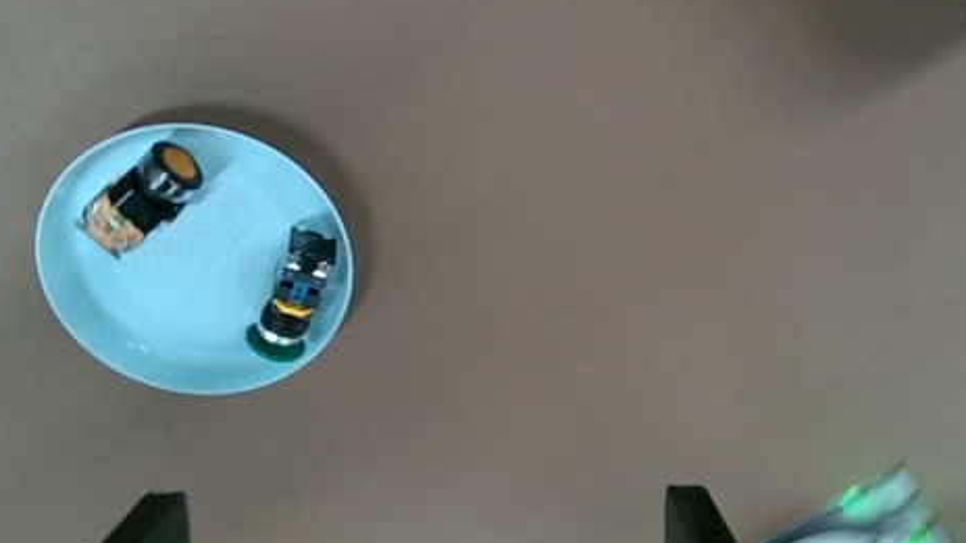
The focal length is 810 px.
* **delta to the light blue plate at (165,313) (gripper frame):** 194 mm to the left, 42 mm down and 349 mm forward
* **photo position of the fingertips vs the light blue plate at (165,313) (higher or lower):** lower
